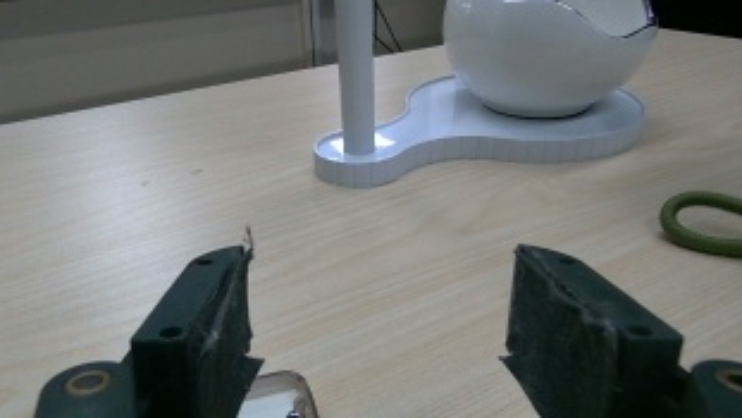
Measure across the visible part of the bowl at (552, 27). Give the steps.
Physical span ≈ 12.6 cm
Edges: (444, 38), (654, 38)
Apparent span = 654 - 444 = 210 px
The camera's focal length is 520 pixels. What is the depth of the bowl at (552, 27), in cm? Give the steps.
Distance from the camera = focal length · physical span / apparent span = 520 · 12.6 / 210 = 31.2 cm
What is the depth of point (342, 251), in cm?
24.8
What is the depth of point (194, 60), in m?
1.54
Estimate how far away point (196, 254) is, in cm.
25.0
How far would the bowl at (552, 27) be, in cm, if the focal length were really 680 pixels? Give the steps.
Distance from the camera = focal length · physical span / apparent span = 680 · 12.6 / 210 = 40.8 cm
